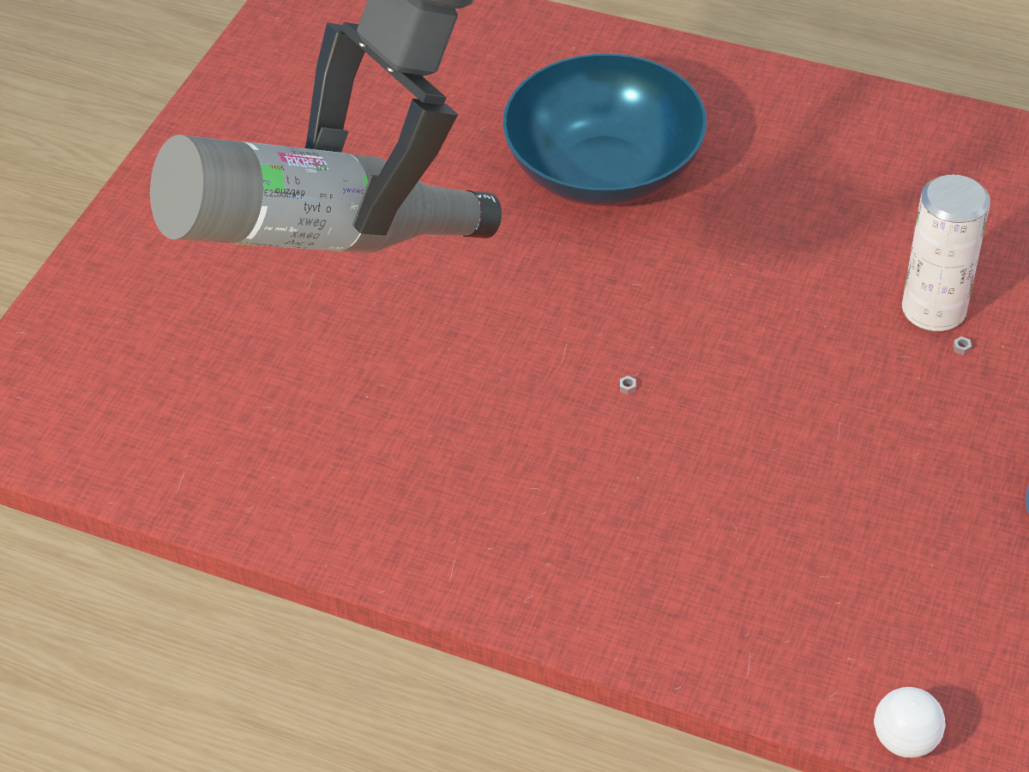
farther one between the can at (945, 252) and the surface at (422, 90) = can at (945, 252)
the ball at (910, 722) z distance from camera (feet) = 4.3
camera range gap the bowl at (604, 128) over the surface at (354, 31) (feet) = 2.0
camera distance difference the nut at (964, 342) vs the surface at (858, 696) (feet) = 0.7
